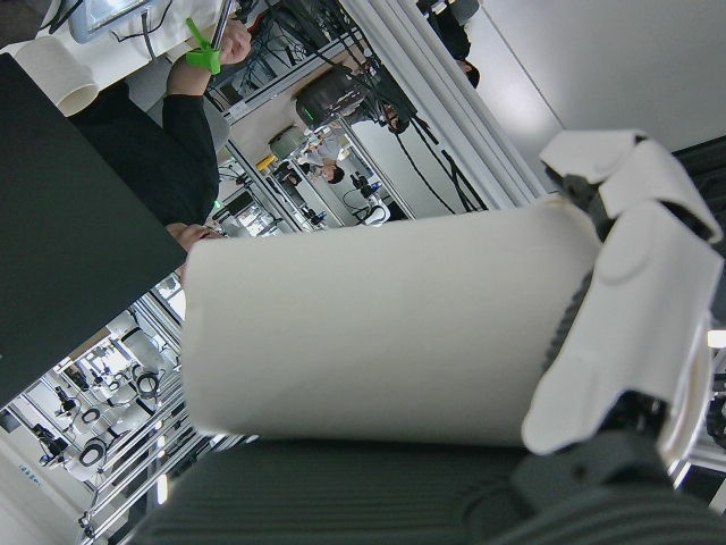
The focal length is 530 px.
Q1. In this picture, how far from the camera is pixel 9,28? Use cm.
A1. approx. 60.9 cm

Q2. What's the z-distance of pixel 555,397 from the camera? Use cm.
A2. approx. 8.3 cm

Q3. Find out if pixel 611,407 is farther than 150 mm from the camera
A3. no

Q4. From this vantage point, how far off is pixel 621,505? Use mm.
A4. approx. 69 mm

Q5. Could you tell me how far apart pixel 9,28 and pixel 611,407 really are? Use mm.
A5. approx. 762 mm

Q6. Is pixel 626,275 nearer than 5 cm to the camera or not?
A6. no

